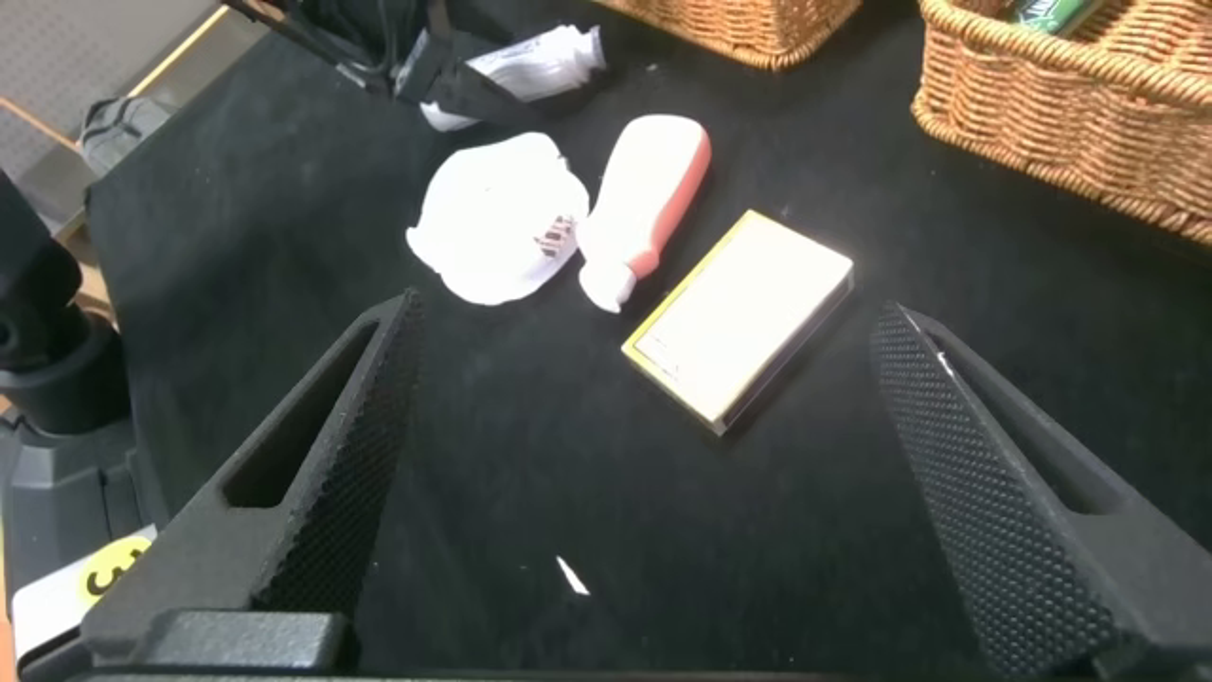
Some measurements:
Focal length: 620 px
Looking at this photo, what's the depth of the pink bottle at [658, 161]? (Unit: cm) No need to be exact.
about 33cm
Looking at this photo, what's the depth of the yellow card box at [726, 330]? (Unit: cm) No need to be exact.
about 28cm
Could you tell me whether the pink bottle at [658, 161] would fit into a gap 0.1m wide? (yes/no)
yes
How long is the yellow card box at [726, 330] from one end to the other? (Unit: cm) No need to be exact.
about 10cm
